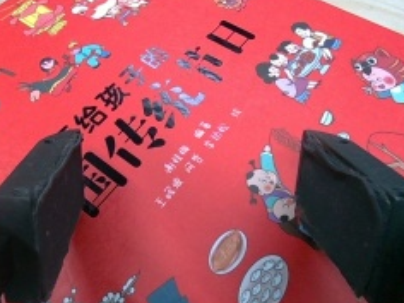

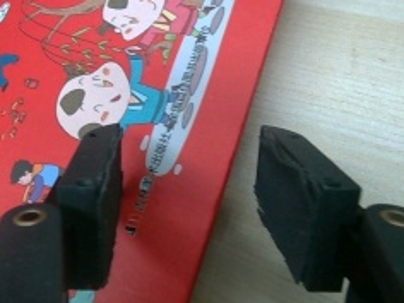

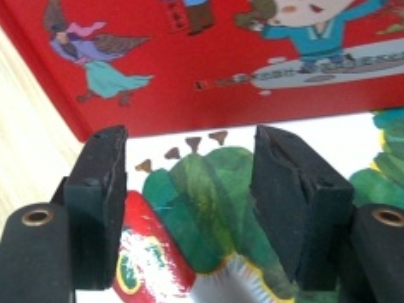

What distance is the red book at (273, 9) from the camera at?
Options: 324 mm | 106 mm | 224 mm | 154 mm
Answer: 106 mm
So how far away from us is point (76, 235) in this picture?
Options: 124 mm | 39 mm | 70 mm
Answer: 70 mm
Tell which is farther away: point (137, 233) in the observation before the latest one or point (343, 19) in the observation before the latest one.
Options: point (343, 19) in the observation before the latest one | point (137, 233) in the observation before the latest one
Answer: point (343, 19) in the observation before the latest one
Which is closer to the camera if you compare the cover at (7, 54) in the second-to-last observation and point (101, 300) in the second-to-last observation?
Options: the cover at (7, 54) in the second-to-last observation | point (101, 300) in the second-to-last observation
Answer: point (101, 300) in the second-to-last observation
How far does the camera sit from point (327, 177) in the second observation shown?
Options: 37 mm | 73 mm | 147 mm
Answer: 73 mm
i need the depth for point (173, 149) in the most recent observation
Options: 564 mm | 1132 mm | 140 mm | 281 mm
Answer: 140 mm
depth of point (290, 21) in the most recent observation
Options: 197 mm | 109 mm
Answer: 109 mm
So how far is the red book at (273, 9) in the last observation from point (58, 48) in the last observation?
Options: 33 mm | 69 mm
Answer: 69 mm
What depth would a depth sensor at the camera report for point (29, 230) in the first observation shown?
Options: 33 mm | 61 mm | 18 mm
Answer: 61 mm
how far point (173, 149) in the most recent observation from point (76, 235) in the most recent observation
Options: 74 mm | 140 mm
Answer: 74 mm
